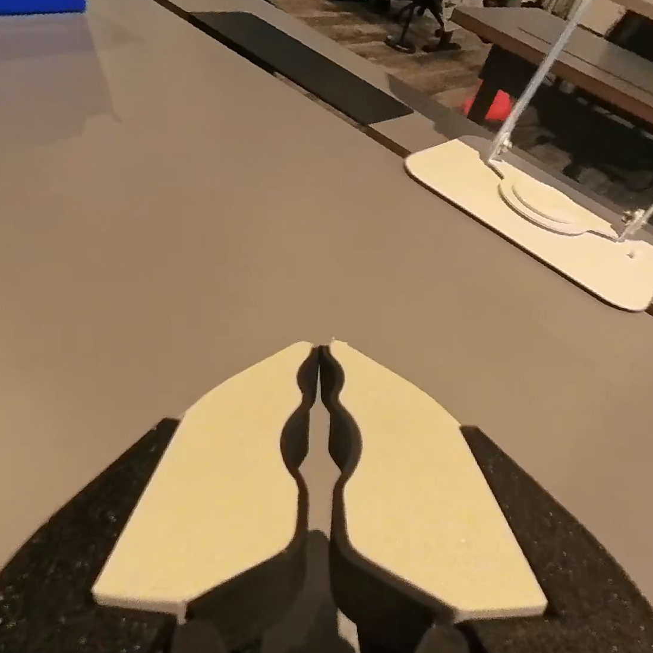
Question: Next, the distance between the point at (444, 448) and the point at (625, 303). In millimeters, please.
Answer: ~343 millimeters

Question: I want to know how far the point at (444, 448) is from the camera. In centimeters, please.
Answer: It's roughly 8.5 centimeters from the lens.

